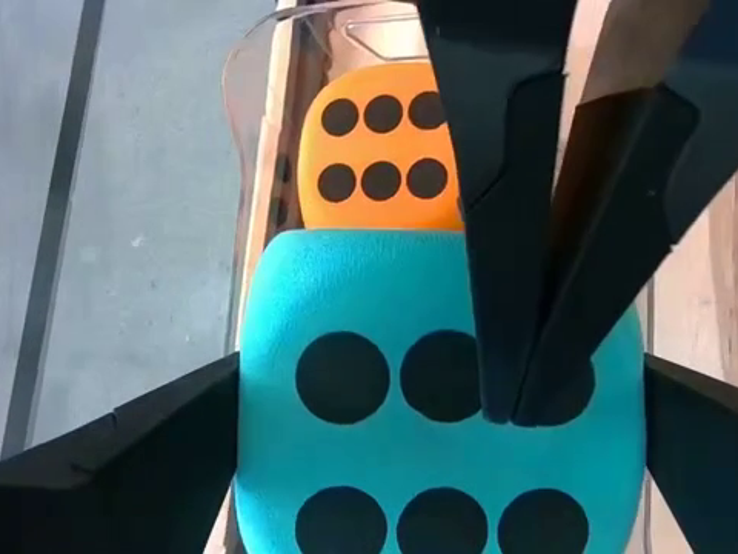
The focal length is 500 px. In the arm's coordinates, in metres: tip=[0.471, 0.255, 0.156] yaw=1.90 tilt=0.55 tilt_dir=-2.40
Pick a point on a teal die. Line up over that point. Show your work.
Teal die: at (359, 447)
Spot straight below the gripper: (440, 368)
Gap right in the image ≈ -0.012 m
Gap up in the image ≈ -0.014 m
Image right, in the arm's axes = (cos(yaw), sin(yaw)) = (cos(1.90), sin(1.90)) = (-0.323, 0.946)
Image up, in the arm's axes = (-sin(yaw), cos(yaw)) = (-0.946, -0.323)
Move = gap right * image right + gap up * image up = -0.012 * (-0.323, 0.946) + (-0.014) * (-0.946, -0.323) = (0.017, -0.007) m
New position = tip + move = (0.471, 0.255) + (0.017, -0.007) = (0.488, 0.248) m
Distance to move = sqrt(0.017^2 + (-0.007)^2) = 0.018 m
Already lined up (within 0.02 m)? 0.018 < 0.02, so yes
